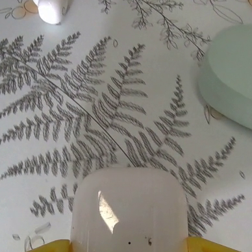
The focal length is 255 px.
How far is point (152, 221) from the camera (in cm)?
8.2
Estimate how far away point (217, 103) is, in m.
0.119
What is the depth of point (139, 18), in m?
0.150
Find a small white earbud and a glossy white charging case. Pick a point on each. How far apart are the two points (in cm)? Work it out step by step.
Small white earbud: at (52, 9), depth ~ 14.1 cm
Glossy white charging case: at (128, 221), depth ~ 8.2 cm
Offset across the image ~ 11.1 cm
Depth offset = 14.1 - 8.2 = 5.9 cm
Distance = sqrt(offset across the image**2 + depth offset**2) = sqrt(11.1**2 + 5.9**2) = 12.6 cm
